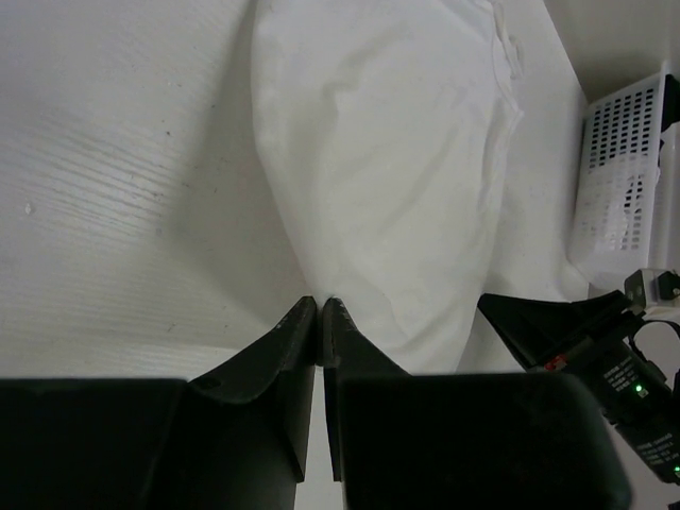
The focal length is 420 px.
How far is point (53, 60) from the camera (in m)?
0.157
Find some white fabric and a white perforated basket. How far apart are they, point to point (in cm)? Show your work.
White fabric: pixel (386, 114), depth ≈ 30.2 cm
White perforated basket: pixel (612, 233), depth ≈ 58.9 cm
Difference in the image plane ≈ 36.9 cm
Depth difference = 58.9 - 30.2 = 28.7 cm
Straight-line distance = √(difference in the image plane² + depth difference²) = √(36.9² + 28.7²) = 46.7 cm
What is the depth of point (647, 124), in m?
0.584
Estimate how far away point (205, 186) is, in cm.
20.5
